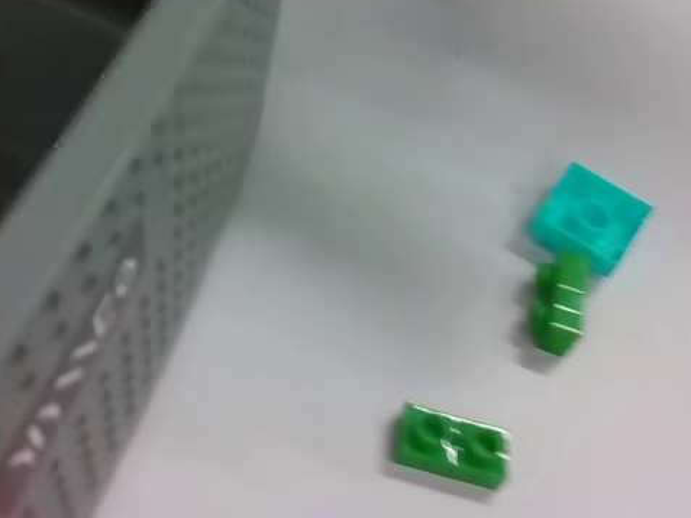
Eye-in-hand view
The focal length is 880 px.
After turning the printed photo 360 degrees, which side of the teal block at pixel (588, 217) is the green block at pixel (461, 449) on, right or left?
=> Left.
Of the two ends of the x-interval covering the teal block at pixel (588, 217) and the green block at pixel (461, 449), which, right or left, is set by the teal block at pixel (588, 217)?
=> Right.
